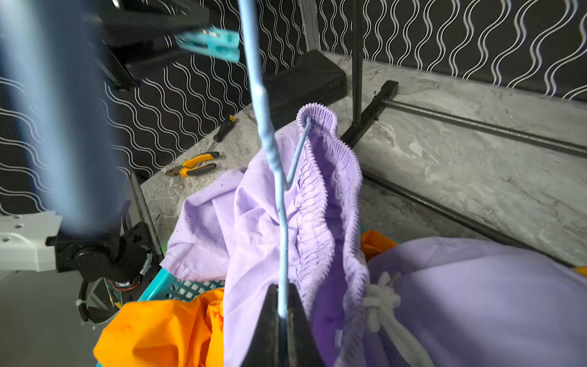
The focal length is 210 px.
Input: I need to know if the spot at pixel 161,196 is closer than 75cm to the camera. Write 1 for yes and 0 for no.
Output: 1
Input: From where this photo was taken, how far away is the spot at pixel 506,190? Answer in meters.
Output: 0.309
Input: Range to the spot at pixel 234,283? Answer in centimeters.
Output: 20.4
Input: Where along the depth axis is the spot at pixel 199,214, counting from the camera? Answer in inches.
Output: 11.3
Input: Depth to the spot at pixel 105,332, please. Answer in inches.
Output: 8.0
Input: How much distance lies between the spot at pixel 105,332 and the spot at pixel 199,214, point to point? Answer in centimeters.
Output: 14.0
